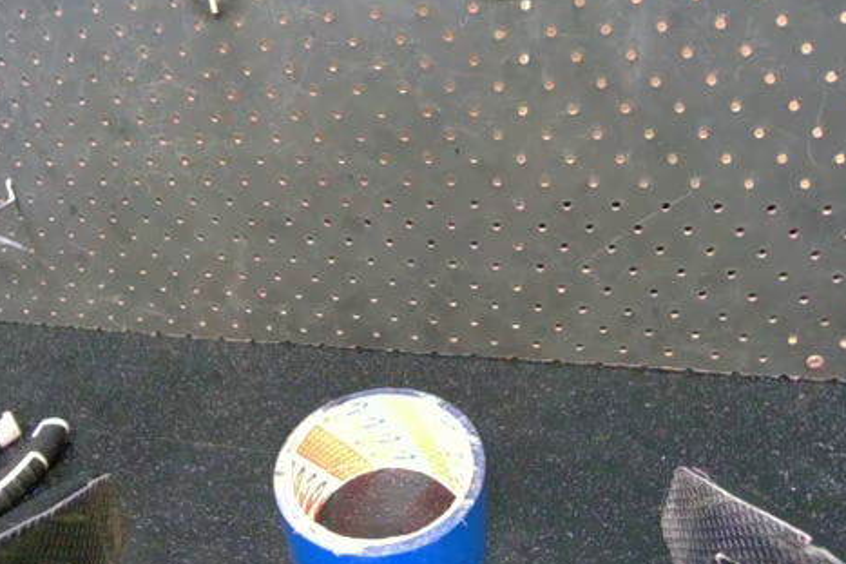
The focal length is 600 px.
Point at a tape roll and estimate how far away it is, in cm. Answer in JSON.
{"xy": [383, 430], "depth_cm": 28.7}
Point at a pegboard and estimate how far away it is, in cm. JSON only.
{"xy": [627, 167], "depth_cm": 31.2}
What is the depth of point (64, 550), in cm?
8.0
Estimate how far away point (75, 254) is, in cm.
42.4
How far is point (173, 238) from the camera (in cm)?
39.9
